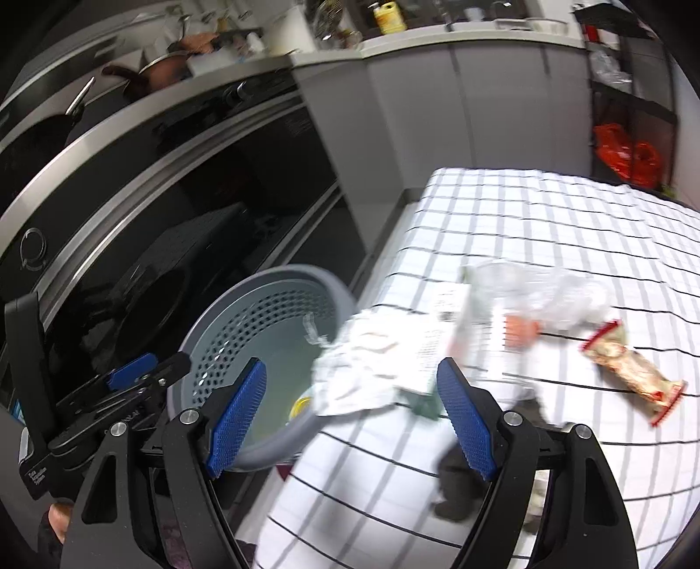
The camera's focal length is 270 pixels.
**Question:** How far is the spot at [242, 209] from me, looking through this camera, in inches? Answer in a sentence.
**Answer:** The estimated depth of the spot at [242, 209] from the camera is 18.5 inches.

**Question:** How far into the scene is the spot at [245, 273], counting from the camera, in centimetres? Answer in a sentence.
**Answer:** The spot at [245, 273] has a depth from the camera of 50.1 centimetres.

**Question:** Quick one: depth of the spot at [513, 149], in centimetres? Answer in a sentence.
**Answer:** From the lens, the spot at [513, 149] is about 81.2 centimetres away.

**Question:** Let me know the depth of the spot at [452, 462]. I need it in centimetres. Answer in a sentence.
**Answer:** The spot at [452, 462] lies at roughly 14.0 centimetres from the camera.

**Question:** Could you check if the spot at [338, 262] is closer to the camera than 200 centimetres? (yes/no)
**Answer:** Yes.

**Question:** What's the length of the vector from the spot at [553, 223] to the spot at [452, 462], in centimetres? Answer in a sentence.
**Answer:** distance from the spot at [553, 223] to the spot at [452, 462] is roughly 32.6 centimetres

